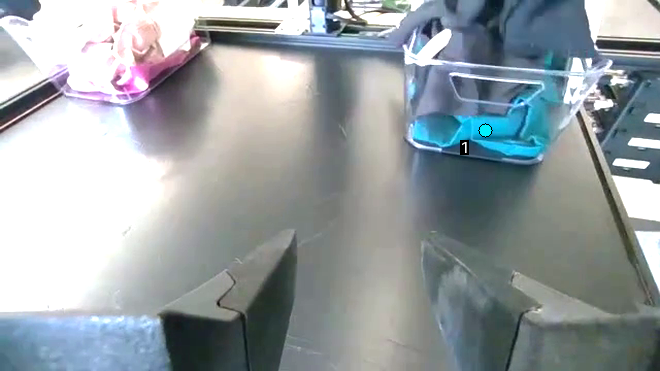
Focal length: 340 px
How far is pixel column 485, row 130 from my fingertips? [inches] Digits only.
10.5
